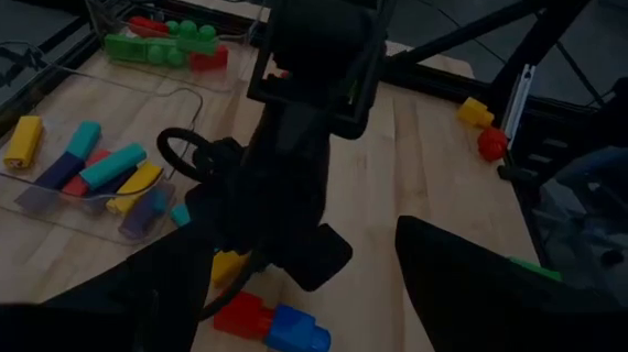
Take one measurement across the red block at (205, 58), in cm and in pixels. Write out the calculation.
Real span ≈ 6.5 cm
Edge pixels: (189, 61), (227, 55)
Apparent span = √((227 − 189)² + (61 − 55)²) = 38 px
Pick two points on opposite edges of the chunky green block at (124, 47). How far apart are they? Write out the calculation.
Real span ≈ 6.4 cm
Edge pixels: (105, 45), (145, 51)
Apparent span = √((145 − 105)² + (51 − 45)²) = 40 px
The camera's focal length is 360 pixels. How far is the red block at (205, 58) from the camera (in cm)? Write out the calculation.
Depth = focal length × real span ÷ apparent span = 360 × 6.5 ÷ 38 = 61.6 cm
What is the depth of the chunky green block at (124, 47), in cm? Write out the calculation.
Depth = focal length × real span ÷ apparent span = 360 × 6.4 ÷ 40 = 57.6 cm
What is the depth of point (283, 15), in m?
0.223
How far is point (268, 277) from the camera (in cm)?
38.9
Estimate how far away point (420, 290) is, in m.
0.093
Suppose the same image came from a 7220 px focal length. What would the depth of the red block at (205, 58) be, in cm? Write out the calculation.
Depth = focal length × real span ÷ apparent span = 7220 × 6.5 ÷ 38 = 1235.0 cm
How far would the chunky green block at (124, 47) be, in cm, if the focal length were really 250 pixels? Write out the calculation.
Depth = focal length × real span ÷ apparent span = 250 × 6.4 ÷ 40 = 40.0 cm
